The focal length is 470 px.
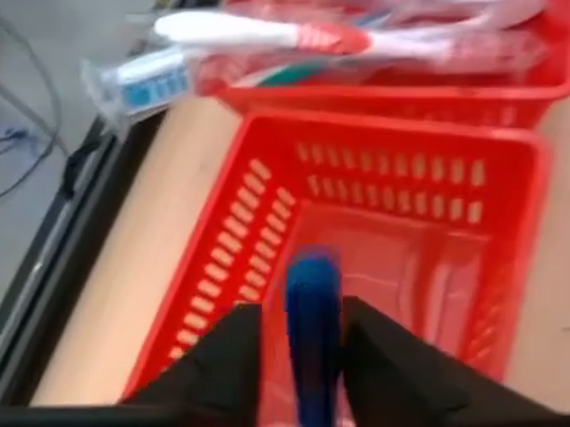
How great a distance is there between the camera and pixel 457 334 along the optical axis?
0.184 metres

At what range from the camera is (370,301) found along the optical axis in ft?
0.659

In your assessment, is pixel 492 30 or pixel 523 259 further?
pixel 492 30

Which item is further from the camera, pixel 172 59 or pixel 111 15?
pixel 111 15

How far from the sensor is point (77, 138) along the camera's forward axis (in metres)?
1.673

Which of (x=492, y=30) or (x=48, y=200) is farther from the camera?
(x=48, y=200)

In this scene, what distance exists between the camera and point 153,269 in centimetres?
24.8

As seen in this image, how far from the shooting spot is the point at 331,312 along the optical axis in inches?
3.64

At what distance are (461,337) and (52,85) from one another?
6.792ft

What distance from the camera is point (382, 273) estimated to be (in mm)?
204

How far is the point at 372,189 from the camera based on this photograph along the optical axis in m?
0.206

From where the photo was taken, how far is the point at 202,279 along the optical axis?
18.2cm

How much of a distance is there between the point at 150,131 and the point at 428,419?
0.263 m

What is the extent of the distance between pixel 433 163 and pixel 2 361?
0.233m

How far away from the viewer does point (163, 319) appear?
16.8 cm

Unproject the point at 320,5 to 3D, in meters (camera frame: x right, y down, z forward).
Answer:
(0.016, -0.096, 0.220)

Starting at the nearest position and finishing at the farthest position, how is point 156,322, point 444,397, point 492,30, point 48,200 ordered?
point 444,397 → point 156,322 → point 492,30 → point 48,200

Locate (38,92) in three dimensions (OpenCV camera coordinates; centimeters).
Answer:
(-103.6, -50.7, 189.6)

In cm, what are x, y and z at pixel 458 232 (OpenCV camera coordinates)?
(7.3, 0.8, 20.1)

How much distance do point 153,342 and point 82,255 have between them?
11.7 centimetres

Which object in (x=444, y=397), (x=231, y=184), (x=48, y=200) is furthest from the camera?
(x=48, y=200)

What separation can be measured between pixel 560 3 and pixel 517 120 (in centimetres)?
6.6

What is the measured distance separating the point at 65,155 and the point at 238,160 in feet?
5.483
